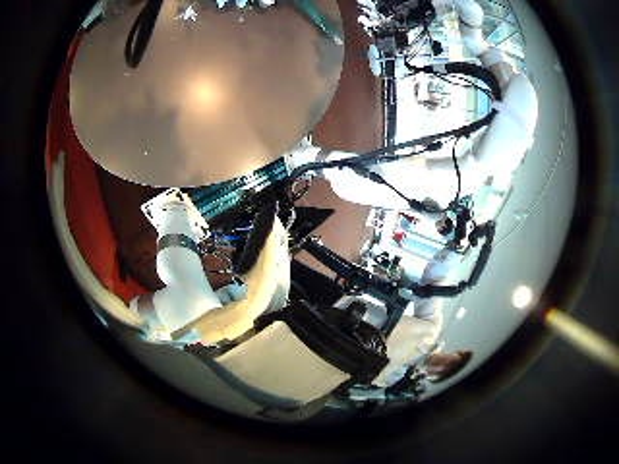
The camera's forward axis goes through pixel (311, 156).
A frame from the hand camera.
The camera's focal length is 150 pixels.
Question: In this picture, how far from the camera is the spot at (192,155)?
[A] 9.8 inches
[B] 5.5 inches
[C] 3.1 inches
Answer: [A]

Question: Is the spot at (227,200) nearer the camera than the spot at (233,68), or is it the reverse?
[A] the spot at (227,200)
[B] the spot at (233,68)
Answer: [B]

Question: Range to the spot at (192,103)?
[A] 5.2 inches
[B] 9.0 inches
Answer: [B]

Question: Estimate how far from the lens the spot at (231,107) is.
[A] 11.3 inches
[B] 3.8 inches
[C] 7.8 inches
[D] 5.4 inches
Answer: [A]

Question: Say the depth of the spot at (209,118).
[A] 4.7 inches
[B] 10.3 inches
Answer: [B]

